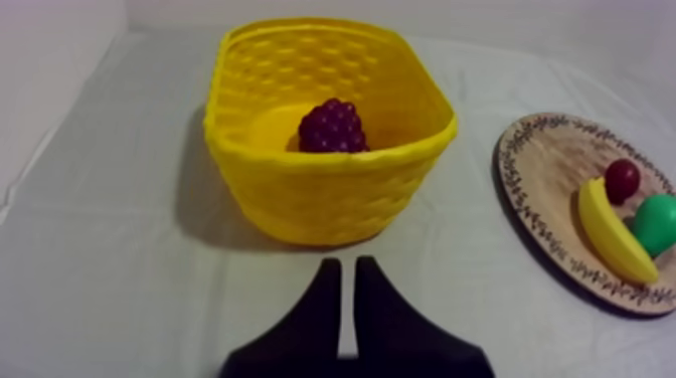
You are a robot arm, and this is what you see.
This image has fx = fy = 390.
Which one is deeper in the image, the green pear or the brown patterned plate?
brown patterned plate

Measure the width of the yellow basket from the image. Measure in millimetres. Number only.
177

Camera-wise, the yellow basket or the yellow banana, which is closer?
yellow banana

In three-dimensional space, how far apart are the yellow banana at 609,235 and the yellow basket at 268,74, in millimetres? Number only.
411

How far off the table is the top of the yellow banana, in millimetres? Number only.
38

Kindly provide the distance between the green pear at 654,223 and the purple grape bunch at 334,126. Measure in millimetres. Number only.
368

